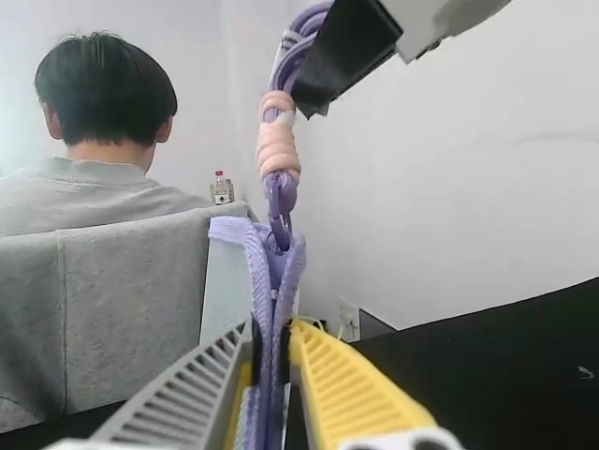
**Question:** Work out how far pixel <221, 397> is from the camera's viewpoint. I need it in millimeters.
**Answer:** Approximately 89 mm.

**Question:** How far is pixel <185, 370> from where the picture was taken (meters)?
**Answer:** Approximately 0.098 m.

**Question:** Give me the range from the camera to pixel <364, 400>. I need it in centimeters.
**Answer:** Approximately 8.6 cm.

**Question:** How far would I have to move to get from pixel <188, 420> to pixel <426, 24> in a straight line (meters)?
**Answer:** Approximately 0.127 m.

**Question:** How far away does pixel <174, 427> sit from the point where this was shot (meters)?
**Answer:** Approximately 0.079 m.

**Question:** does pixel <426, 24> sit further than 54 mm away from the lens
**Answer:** Yes.

